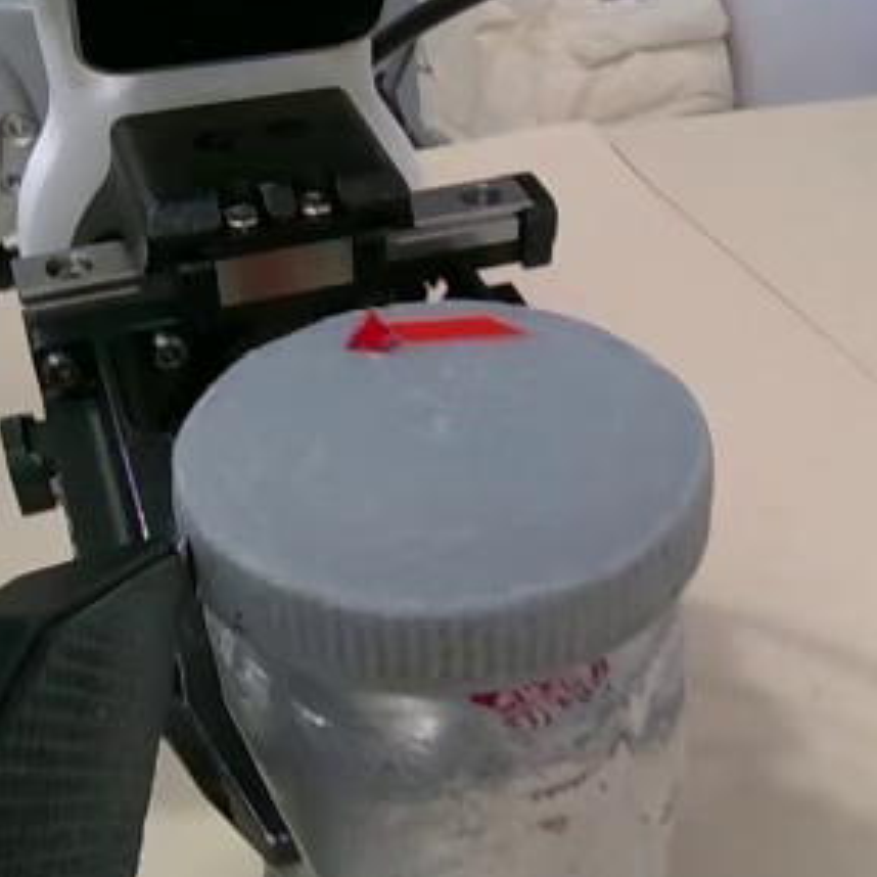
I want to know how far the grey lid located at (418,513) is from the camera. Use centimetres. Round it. 10 centimetres.
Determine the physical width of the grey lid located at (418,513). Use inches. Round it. 2 inches.
